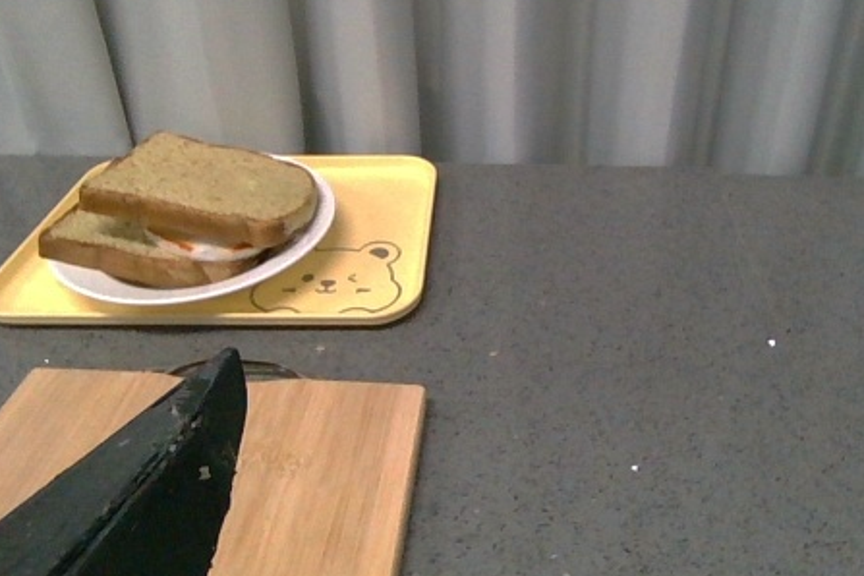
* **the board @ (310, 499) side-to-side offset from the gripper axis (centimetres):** left: 9
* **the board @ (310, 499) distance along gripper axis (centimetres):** 18
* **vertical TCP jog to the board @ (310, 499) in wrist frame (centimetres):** down: 25
